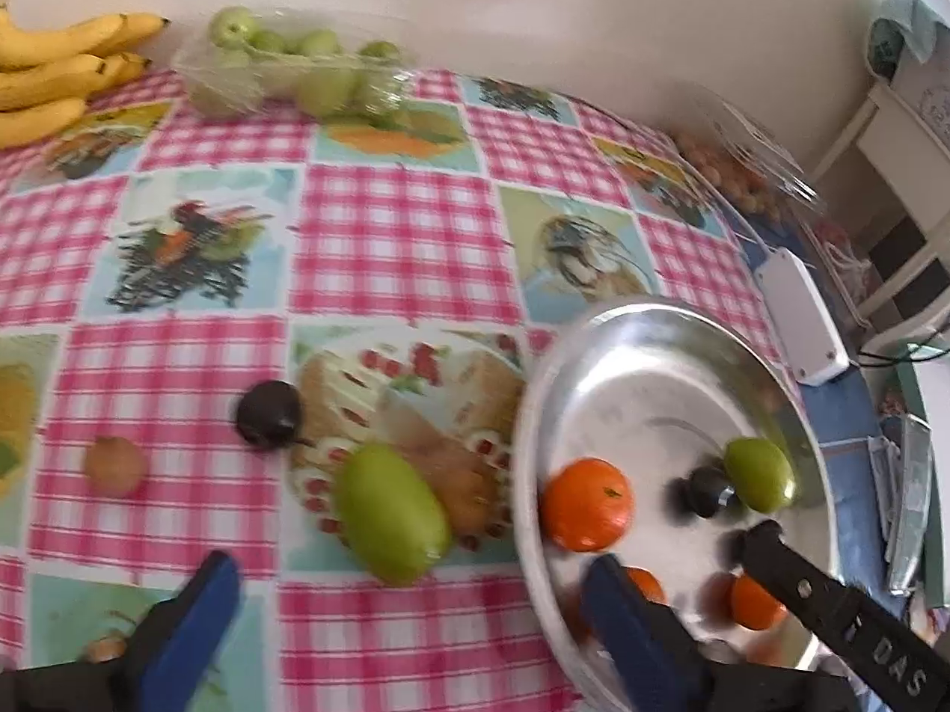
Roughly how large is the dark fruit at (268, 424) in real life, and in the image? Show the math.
True size ≈ 2.8 cm
Edges: (268, 380), (268, 449)
Apparent size = 449 - 380 = 69 px
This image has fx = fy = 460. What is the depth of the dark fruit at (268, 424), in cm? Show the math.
Distance from the camera = focal length × true size / apparent size = 460 × 2.8 / 69 = 18.7 cm
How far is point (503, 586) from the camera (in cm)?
18.6
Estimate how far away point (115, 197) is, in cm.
23.1
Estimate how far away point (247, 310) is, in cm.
21.5
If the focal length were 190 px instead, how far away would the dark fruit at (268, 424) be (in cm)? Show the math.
Distance from the camera = focal length × true size / apparent size = 190 × 2.8 / 69 = 7.7 cm
